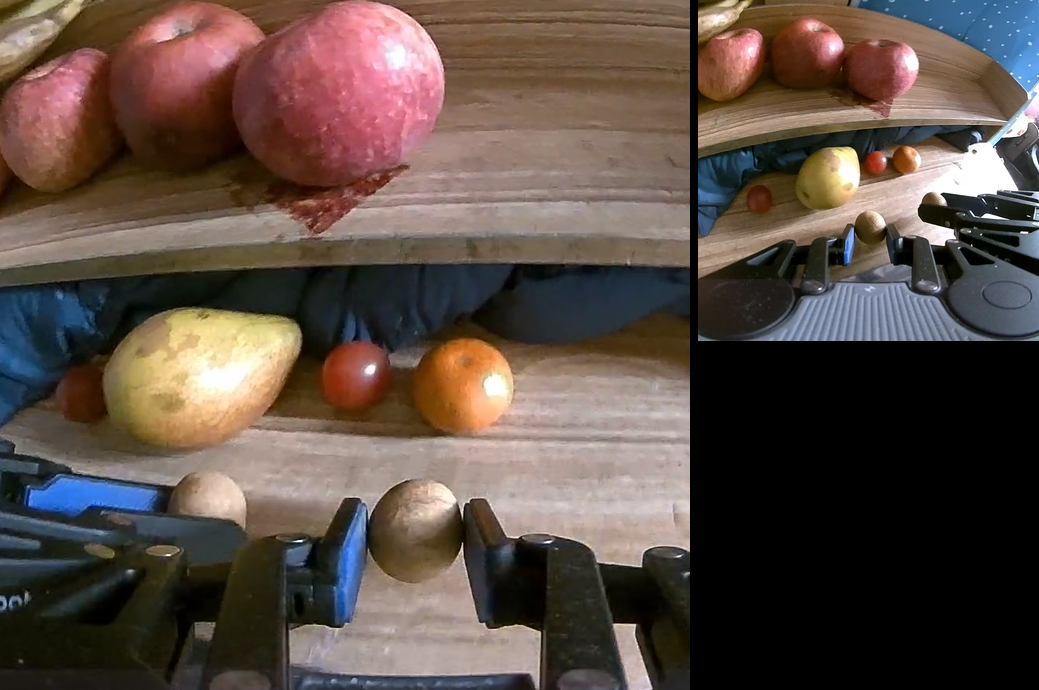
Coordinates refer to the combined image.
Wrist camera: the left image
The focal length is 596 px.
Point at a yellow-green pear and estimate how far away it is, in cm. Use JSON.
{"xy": [197, 376], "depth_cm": 18.6}
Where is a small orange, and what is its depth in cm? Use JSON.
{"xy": [461, 384], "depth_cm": 19.2}
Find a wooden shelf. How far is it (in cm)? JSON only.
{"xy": [685, 205], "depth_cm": 16.2}
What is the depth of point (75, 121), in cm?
19.8
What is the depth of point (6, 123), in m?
0.19
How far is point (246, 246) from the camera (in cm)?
18.5
